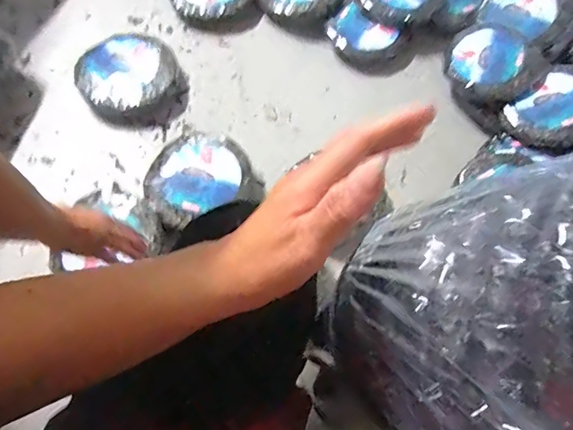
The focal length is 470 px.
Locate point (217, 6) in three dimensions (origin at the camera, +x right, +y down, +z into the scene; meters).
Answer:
(-0.167, -0.505, 1.136)

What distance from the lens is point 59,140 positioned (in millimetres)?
1035

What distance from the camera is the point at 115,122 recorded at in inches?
40.81

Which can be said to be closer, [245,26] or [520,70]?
[520,70]

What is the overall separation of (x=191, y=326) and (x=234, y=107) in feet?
2.67

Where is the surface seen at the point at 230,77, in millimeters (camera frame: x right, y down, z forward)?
(-132, -327, 1114)

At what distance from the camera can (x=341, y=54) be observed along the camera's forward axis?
1122mm

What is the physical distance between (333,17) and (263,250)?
99.0cm

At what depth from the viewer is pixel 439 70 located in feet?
3.75

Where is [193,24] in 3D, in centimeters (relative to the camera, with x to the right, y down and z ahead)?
(-22.5, -46.3, 114.5)

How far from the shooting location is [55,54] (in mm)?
1141

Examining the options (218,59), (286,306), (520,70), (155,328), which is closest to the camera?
(155,328)

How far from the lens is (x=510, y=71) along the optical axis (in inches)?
38.53

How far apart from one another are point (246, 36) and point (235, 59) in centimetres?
6.8

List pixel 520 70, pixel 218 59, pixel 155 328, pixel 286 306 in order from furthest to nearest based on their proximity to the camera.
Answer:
pixel 218 59 > pixel 520 70 > pixel 286 306 > pixel 155 328

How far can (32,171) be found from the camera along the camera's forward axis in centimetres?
101.1

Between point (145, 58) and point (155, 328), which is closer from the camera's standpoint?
point (155, 328)

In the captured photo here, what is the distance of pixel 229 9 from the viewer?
114.0cm

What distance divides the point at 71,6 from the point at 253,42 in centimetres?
45.4

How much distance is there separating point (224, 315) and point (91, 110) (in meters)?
0.87

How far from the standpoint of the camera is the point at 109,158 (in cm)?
100.7

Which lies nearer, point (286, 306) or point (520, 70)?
point (286, 306)

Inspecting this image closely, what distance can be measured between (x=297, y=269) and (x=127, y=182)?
0.81m
